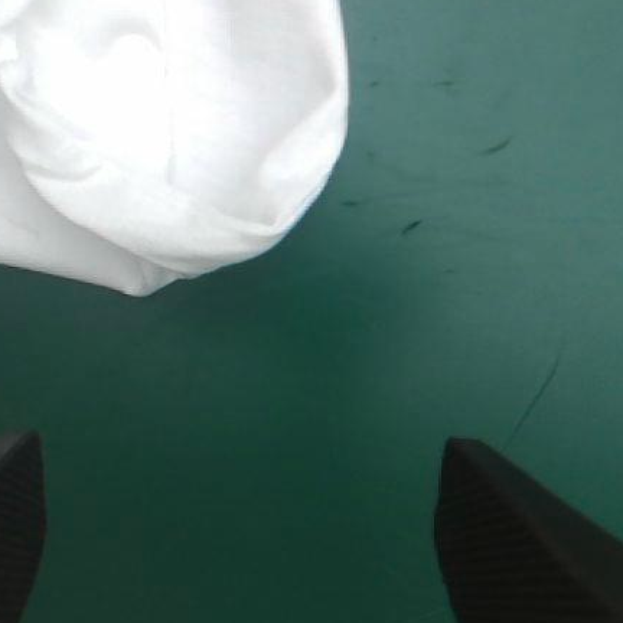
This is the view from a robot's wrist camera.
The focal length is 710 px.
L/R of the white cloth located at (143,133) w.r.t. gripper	Left
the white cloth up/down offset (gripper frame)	Up 46 millimetres
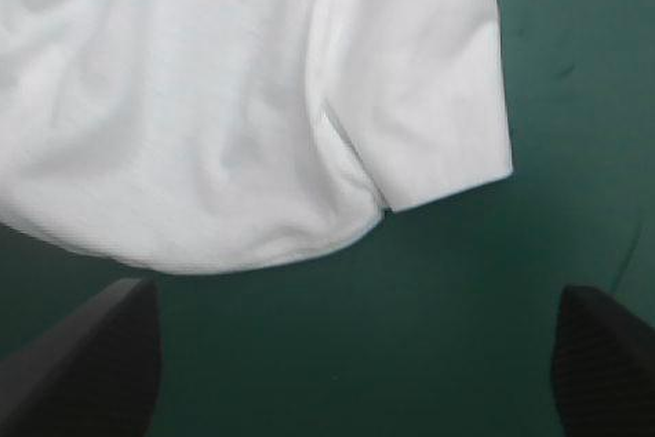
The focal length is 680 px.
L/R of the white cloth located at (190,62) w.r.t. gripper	Left
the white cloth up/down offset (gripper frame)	Up 8 millimetres
